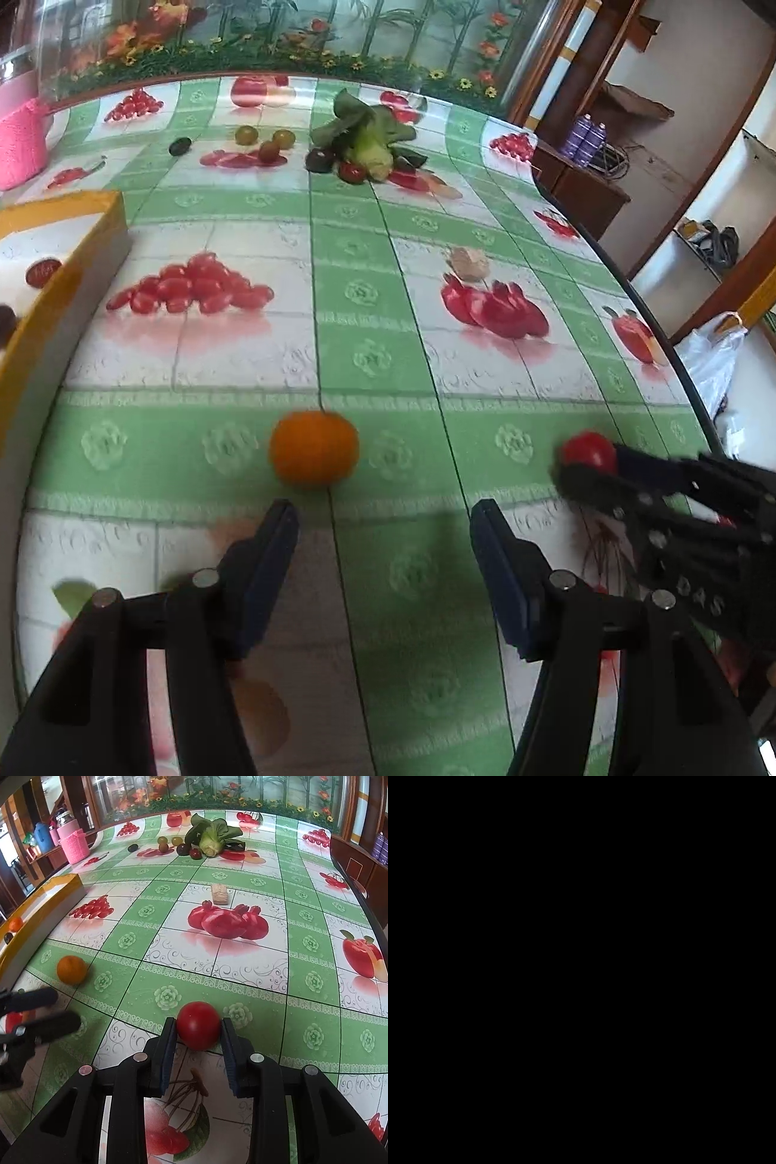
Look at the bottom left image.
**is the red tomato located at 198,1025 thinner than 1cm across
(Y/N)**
N

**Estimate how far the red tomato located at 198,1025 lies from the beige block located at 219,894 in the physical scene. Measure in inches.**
approx 5.8in

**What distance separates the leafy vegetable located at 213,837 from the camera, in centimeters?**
Depth: 26.5cm.

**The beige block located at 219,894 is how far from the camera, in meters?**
0.188m from the camera.

